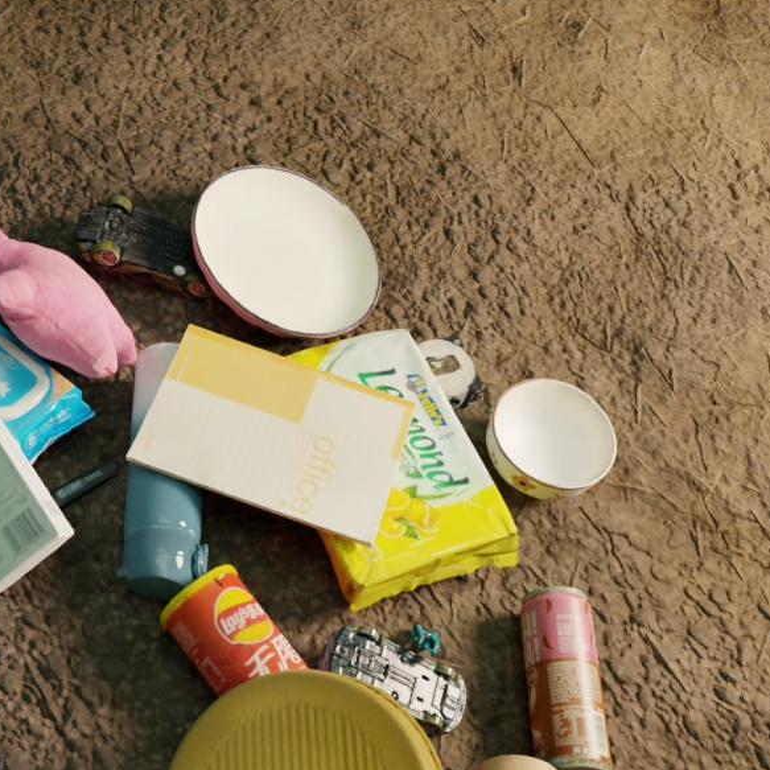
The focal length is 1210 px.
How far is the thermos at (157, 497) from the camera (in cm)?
99.8
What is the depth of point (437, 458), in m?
0.998
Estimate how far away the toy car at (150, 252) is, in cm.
112.8
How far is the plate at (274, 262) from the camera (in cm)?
113.7
